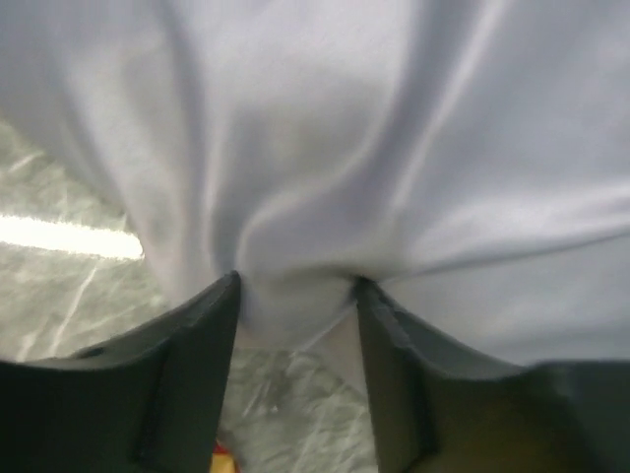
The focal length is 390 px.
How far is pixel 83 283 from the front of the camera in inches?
9.19

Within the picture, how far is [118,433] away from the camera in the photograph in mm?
62

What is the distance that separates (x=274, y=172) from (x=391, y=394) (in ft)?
0.322

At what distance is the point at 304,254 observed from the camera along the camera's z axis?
0.152 metres

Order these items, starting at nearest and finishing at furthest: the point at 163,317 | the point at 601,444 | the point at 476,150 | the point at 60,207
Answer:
1. the point at 601,444
2. the point at 163,317
3. the point at 476,150
4. the point at 60,207

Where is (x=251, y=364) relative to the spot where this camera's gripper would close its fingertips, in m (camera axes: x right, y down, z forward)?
(-0.037, 0.069, 0.118)

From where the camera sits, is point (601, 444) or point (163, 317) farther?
point (163, 317)

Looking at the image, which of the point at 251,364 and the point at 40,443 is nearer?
the point at 40,443

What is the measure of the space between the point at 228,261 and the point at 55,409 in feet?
0.396

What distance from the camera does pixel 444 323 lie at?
16.2cm

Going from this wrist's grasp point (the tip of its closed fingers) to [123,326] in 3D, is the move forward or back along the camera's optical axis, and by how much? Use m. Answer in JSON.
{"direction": "forward", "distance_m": 0.090}

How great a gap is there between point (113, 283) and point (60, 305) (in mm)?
31

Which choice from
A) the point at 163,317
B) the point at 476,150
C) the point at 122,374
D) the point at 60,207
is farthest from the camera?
the point at 60,207

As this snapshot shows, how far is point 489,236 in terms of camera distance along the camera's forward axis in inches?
5.54

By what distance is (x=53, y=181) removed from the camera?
0.233 metres

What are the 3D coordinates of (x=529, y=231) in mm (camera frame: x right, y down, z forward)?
(78, -3, 139)

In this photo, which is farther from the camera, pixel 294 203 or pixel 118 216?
pixel 118 216

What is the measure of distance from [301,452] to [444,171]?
230mm

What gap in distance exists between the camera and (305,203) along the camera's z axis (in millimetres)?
150

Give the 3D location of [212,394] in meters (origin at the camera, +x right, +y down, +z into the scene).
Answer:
(-0.029, 0.045, 0.110)

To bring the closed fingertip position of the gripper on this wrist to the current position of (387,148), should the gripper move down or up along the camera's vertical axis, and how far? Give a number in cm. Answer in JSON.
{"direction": "up", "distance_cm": 5.1}

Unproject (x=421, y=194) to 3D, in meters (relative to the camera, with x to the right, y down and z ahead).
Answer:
(0.040, -0.016, 0.143)

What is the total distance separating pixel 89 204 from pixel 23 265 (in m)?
0.050

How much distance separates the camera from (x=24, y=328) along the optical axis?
0.220m

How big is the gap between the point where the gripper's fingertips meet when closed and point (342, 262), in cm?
1.9

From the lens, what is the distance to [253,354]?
269 mm

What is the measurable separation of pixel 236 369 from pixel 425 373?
0.738 ft
